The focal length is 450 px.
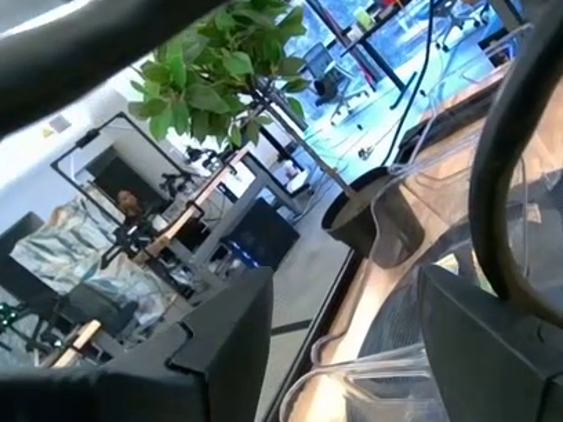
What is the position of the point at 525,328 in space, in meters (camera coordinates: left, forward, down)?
(-0.039, 0.069, 0.019)

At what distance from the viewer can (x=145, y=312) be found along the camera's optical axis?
394.2cm

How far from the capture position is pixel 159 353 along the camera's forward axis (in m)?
0.065

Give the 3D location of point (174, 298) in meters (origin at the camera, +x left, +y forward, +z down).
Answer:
(0.943, 4.027, 0.778)

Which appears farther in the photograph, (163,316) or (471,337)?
(163,316)

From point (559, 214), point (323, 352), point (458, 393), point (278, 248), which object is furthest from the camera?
point (278, 248)

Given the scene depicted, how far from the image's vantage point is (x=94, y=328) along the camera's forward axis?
9.248 feet

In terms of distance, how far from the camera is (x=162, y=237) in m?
3.692

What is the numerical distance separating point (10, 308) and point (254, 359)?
441.9cm

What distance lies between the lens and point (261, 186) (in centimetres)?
421.2

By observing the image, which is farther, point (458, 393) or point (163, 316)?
point (163, 316)

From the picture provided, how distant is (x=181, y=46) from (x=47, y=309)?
403.0 centimetres

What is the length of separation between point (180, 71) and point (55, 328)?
3.919 meters

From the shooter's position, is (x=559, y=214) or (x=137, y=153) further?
(x=137, y=153)

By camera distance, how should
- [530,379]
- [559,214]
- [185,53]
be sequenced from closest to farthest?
[530,379]
[559,214]
[185,53]

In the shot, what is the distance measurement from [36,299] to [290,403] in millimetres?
3991

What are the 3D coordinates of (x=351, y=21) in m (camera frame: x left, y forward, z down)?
(-0.705, 4.452, -1.911)

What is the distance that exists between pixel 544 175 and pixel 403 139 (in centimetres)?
40.3

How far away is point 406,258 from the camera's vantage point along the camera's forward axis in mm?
575

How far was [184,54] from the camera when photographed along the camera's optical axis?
47.4cm

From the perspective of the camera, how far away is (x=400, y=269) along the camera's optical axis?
569 millimetres

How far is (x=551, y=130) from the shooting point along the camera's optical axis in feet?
1.775

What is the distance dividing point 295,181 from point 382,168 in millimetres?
4107
